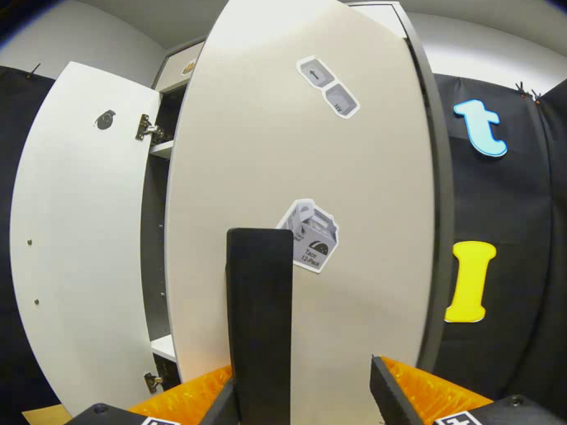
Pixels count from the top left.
**Question:** Which one is deeper in the image, the point at [484, 281] or the point at [435, 96]? Answer in JSON.
**Answer:** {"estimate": "point at [484, 281]"}

**Question:** Relative to the camera, is the point at [427, 388] nearer than the point at [129, 88]? Answer in JSON.
**Answer:** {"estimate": true}

**Question:** Give an estimate of the distance between the point at [129, 88] and the point at [427, 388]. Measure in metres. Roughly is fine. Answer in JSON.
**Answer:** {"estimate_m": 0.63}

**Question:** Which one's nearer, the point at [485, 370] or the point at [344, 104]? Answer in JSON.
**Answer:** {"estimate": "point at [344, 104]"}

**Question:** camera to the point at [417, 108] distance pls
Measure in metres. Roughly is fine. Answer in JSON.
**Answer:** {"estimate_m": 0.24}

**Question:** Tell me the distance between the point at [435, 96] and the point at [484, 281]. Measure in metres. Roughly is fine. Answer in JSON.
**Answer:** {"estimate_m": 0.82}

